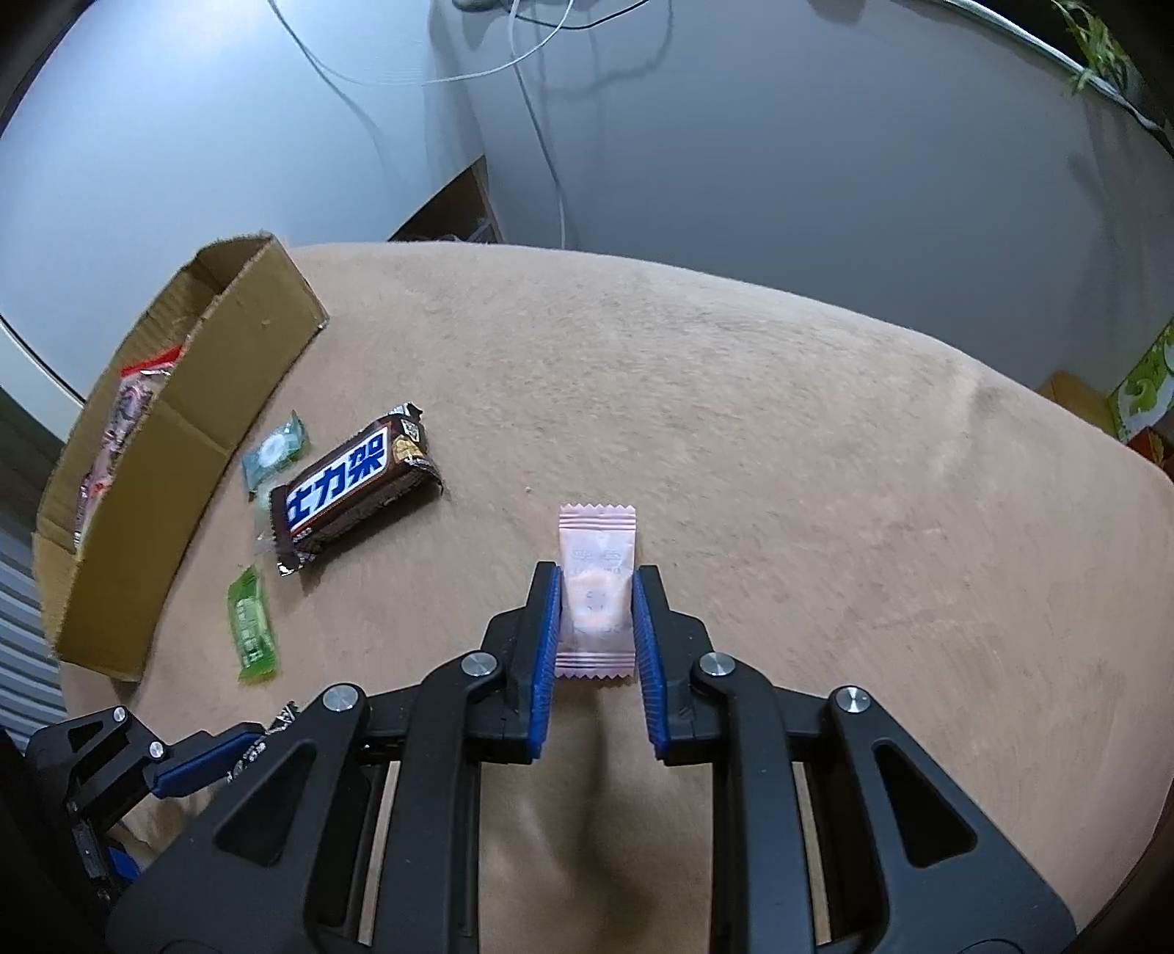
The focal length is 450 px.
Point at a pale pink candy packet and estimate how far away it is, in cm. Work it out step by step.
Location: (596, 587)
Edge pixels: (595, 678), (597, 504)
Apparent span = √((597 - 595)² + (678 - 504)²) = 174 px
True span ≈ 5.2 cm
Depth = focal length × true span / apparent span = 450 × 5.2 / 174 = 13.4 cm
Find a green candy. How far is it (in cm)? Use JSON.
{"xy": [250, 624], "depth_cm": 13.8}
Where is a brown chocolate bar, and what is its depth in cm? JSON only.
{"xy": [351, 489], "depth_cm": 14.2}
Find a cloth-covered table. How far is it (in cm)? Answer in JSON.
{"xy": [807, 440], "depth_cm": 14.6}
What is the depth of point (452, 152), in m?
0.526
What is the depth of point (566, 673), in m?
0.120
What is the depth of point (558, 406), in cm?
16.7
